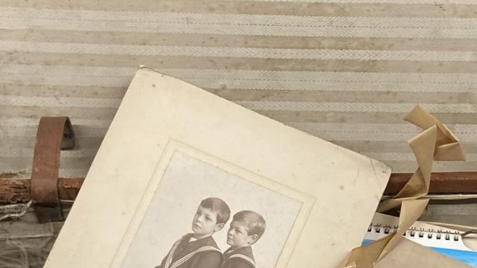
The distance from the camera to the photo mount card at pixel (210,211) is 90.4 cm.
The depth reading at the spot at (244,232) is 90.1 cm.
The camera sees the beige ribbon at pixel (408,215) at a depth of 90.8 cm.
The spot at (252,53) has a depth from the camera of 92.0 cm.
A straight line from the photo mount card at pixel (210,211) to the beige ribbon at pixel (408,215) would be 13.5 cm long.
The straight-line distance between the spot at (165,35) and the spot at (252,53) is 6.1 cm.
